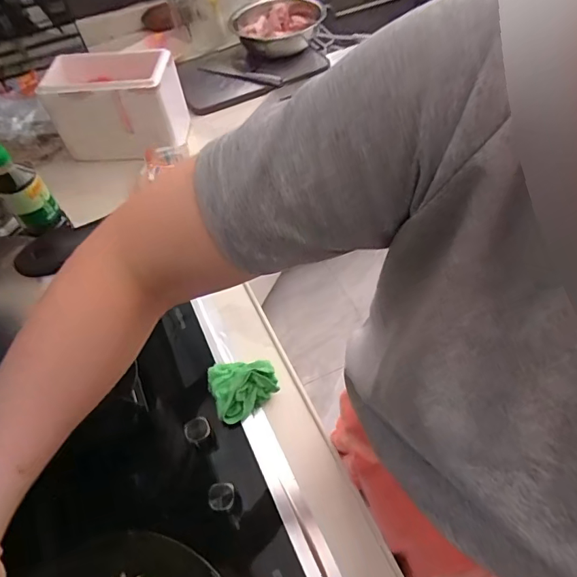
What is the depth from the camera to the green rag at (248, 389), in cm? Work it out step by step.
Opposite edges: (208, 388), (279, 388)
True span across the view ≈ 11.7 cm
Span in pixels = 279 - 208 = 71 px
Focal length ≈ 440 px
Distance = focal length · true span / span in pixels = 440 · 11.7 / 71 = 72.5 cm
